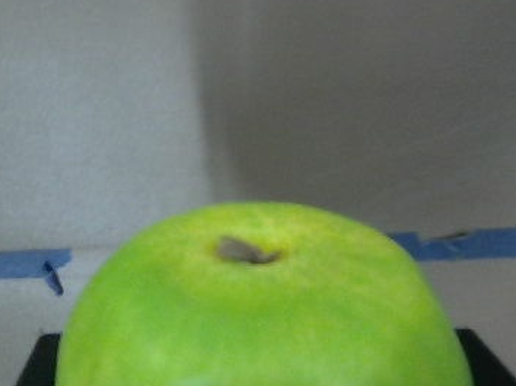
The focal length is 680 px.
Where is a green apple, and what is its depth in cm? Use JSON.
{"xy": [247, 331], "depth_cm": 12.3}
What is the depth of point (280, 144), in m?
0.204
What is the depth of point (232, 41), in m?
0.198
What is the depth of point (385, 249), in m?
0.154
